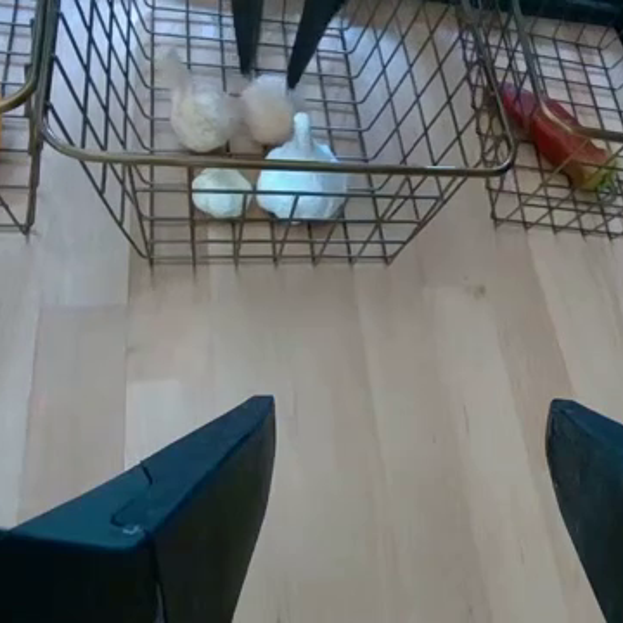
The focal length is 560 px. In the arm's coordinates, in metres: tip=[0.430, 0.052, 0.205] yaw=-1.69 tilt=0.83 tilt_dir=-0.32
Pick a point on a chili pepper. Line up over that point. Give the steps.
Chili pepper: at (568, 149)
Going straight down, the gripper lands at: (300, 528)
Error right in the picture: about 0.192 m
Error up in the picture: about 0.277 m
Picture right, in the arm's axes = (cos(yaw), sin(yaw)) = (cos(-1.69), sin(-1.69)) = (-0.119, -0.993)
Picture up, in the arm's axes = (-sin(yaw), cos(yaw)) = (0.993, -0.119)
Move = error right * picture right + error up * picture up = 0.192 * (-0.119, -0.993) + 0.277 * (0.993, -0.119) = (0.252, -0.224) m
Target = tip + move = (0.430, 0.052) + (0.252, -0.224) = (0.682, -0.172) m
Length of the move = sqrt(0.252^2 + (-0.224)^2) = 0.337 m
Already lined up (within 0.02 m)? 0.337 >= 0.02, so no
